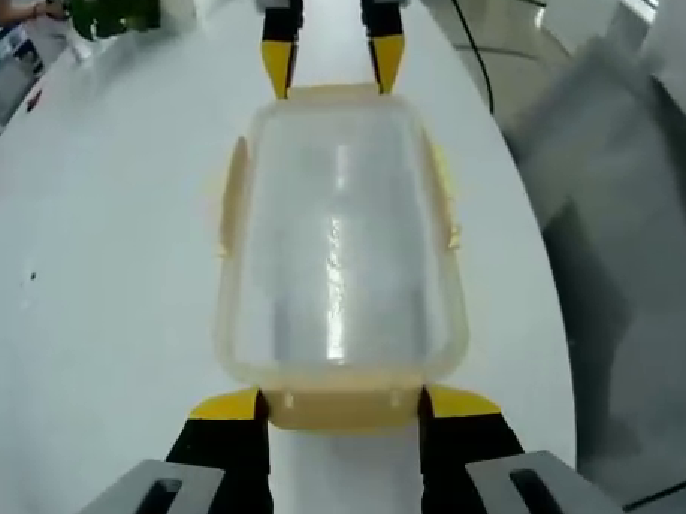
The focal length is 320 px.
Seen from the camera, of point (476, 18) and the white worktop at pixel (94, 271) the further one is point (476, 18).
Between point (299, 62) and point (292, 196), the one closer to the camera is point (292, 196).
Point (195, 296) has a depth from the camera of 250 millimeters.
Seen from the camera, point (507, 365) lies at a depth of 216 millimeters.
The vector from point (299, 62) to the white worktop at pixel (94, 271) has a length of 370 millimeters.
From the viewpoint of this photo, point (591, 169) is 234 millimeters away.
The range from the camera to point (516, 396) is 206 millimeters.
